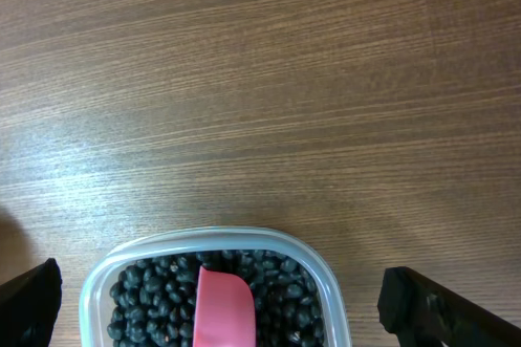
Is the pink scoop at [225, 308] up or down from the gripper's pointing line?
Down.
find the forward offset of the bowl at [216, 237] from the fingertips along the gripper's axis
88 millimetres.
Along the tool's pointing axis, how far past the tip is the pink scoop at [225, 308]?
68 millimetres.
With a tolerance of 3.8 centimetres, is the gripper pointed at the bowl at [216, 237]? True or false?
False.
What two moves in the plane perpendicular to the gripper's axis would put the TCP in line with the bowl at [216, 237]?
Left 6 millimetres / down 53 millimetres.
